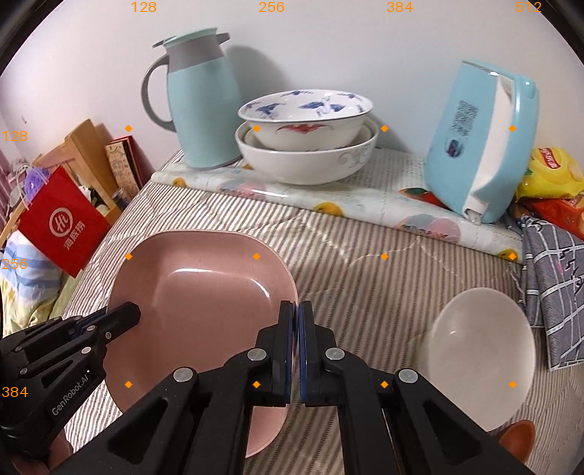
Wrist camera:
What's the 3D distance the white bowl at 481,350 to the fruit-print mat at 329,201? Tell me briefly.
Just about 9.6 in.
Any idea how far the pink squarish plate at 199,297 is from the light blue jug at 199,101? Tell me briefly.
About 11.3 in apart.
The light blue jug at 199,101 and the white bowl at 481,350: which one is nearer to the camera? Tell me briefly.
That would be the white bowl.
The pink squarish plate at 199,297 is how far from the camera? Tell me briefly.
6.3 in, roughly.
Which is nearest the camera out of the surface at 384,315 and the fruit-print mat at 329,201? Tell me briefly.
Going with the surface at 384,315.
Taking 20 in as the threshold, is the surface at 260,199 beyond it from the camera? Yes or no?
No
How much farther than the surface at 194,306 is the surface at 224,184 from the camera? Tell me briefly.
By about 6.3 in.
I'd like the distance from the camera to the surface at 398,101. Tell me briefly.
12.2 in or so.
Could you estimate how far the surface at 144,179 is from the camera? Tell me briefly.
Somewhere near 28.1 in.
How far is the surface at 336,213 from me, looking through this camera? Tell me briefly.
10.7 in, roughly.
